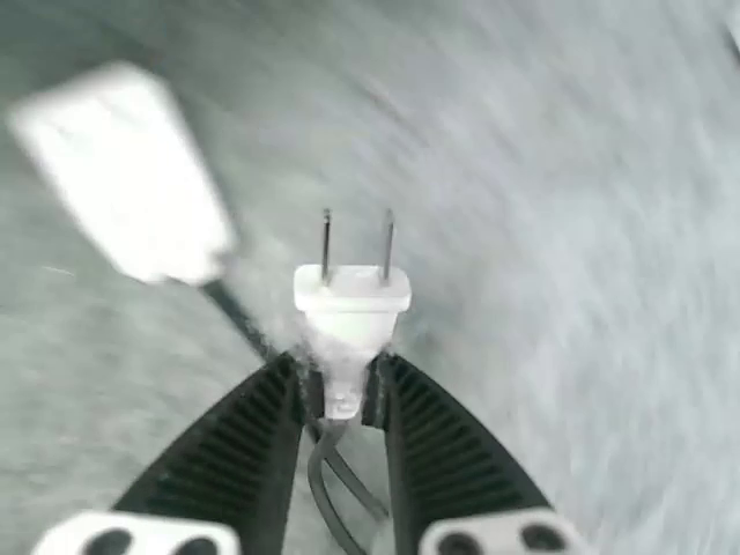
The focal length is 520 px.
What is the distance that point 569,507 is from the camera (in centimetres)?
25.2

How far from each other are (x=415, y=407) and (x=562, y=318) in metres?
0.13

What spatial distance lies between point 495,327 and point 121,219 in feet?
0.46

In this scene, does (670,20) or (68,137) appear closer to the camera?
(68,137)

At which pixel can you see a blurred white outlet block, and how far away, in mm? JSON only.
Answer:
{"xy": [121, 174], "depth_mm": 145}

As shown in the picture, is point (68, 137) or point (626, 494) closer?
point (68, 137)

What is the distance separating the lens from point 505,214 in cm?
19.7

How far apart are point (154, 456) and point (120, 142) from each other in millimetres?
105

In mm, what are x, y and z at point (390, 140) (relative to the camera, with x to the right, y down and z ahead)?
(9, -44, 175)

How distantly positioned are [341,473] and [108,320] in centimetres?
10.5

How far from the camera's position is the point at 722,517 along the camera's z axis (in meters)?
0.30

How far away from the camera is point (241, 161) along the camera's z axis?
0.16 metres

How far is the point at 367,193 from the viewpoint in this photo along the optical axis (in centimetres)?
17.8

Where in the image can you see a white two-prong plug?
(349, 295)

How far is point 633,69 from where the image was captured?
0.639ft

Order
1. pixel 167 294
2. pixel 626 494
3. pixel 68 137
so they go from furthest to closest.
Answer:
1. pixel 626 494
2. pixel 167 294
3. pixel 68 137

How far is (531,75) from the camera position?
0.606 feet

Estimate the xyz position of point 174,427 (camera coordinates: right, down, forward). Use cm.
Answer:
(-6.5, 5.3, 18.0)

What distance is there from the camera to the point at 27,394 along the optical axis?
0.16 meters
